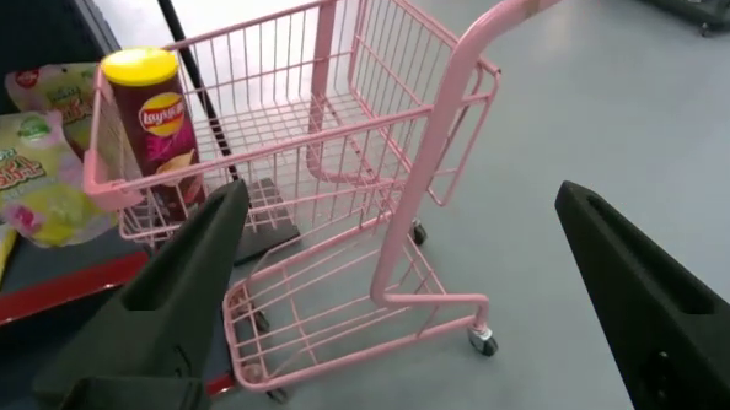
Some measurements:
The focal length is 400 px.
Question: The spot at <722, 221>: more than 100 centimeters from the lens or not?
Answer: Yes.

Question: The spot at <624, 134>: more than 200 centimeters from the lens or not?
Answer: No.

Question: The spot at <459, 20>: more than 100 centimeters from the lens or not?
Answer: Yes.

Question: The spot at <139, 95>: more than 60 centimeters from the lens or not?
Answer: No.

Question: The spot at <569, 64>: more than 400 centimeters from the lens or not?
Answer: No.

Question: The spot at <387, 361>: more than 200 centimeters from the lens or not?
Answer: No.

